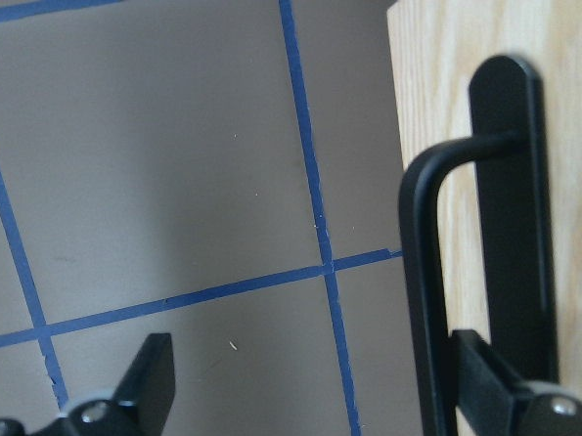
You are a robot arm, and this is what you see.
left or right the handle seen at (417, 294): right
